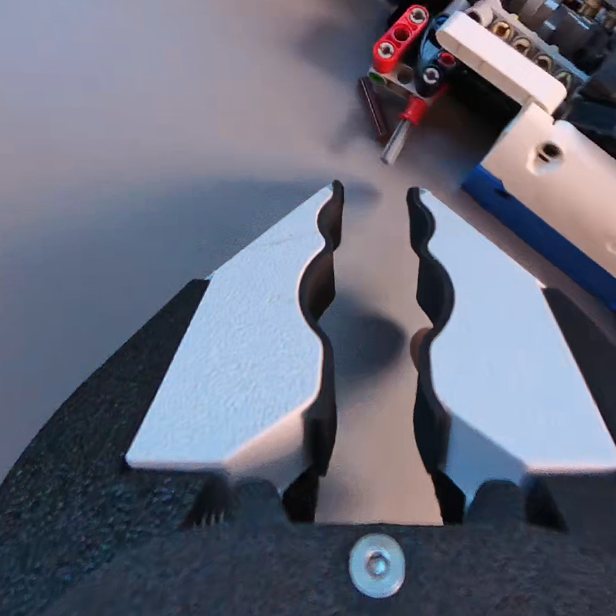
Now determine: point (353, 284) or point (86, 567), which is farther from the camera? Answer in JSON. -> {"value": "point (353, 284)"}
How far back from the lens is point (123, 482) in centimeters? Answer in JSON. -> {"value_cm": 7.0}
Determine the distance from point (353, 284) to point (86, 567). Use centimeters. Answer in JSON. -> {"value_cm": 11.2}
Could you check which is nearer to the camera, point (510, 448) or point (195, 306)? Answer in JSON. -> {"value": "point (510, 448)"}
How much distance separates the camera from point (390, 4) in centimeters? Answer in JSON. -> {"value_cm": 14.8}
